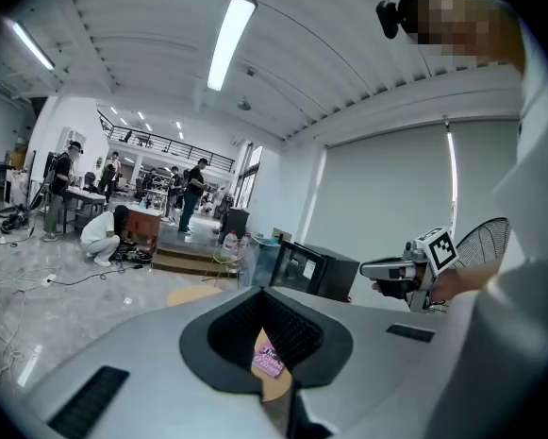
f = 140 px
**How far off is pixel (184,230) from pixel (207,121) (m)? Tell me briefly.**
Around 2.56 meters.

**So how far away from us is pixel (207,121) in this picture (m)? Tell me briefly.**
Looks like 2.17 meters.

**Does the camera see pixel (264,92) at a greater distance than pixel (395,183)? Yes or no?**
yes

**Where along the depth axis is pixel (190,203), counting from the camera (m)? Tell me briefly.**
Roughly 2.98 meters from the viewpoint.

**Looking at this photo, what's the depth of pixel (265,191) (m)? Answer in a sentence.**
The depth is 3.46 meters.

